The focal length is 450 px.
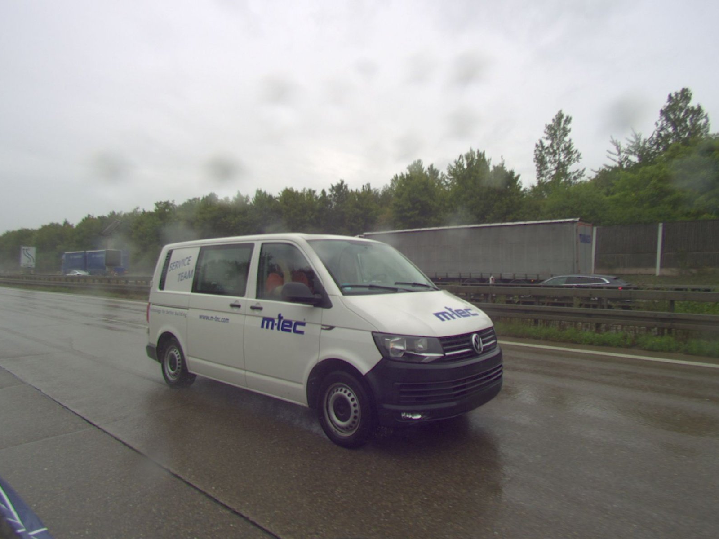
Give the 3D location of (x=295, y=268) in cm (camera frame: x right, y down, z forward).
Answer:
(-67, -1, 472)

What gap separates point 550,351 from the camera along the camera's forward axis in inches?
385

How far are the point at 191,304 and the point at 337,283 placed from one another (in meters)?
1.85

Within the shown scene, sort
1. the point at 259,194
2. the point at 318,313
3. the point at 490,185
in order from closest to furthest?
1. the point at 318,313
2. the point at 490,185
3. the point at 259,194

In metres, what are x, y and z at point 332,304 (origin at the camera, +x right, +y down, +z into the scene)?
(-0.29, 0.36, 4.74)

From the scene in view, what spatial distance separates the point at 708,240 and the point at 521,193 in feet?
44.1

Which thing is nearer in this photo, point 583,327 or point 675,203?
point 583,327

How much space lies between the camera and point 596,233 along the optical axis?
2095 centimetres

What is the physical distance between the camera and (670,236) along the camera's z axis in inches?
1162

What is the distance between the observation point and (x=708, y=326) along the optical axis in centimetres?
824

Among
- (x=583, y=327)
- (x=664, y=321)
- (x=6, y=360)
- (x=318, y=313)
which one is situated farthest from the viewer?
(x=583, y=327)

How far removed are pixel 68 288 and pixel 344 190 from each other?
30.3m

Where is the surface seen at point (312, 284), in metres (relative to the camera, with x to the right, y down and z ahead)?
(-0.50, 0.15, 4.79)

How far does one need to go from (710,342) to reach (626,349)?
134 centimetres

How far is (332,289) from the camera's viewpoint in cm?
518

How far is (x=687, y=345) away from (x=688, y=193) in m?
27.9

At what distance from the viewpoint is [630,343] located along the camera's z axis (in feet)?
29.1

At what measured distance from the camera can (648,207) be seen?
33211 millimetres

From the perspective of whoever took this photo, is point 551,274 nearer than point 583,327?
No

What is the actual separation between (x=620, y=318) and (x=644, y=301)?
4.76 ft

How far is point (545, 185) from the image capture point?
49824mm

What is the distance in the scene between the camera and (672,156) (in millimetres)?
33014
